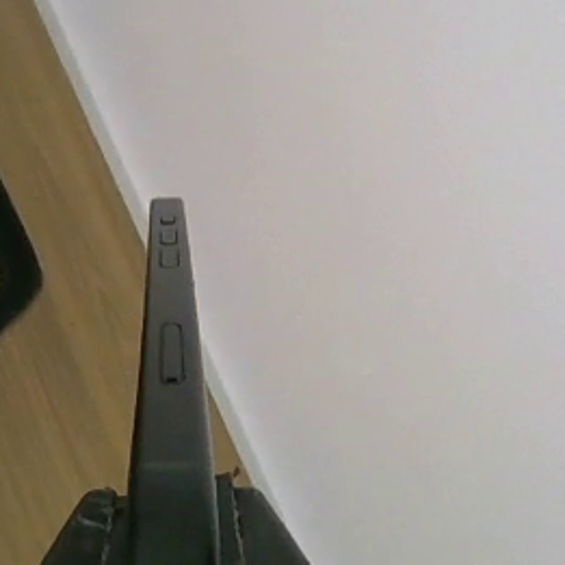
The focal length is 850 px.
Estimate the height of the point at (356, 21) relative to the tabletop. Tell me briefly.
It's 19.4 centimeters up.

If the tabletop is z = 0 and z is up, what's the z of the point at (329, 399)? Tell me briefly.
It's 6.7 centimeters up.

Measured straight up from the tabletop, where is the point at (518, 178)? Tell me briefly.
Its height is 23.6 centimeters.

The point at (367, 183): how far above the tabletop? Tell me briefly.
It's 15.6 centimeters up.

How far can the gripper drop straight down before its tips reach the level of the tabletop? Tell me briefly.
I'd estimate 29.3 centimeters.

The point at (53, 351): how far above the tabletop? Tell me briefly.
It's 0.0 centimeters up.

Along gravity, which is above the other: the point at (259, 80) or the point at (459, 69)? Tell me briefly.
It's the point at (459, 69).

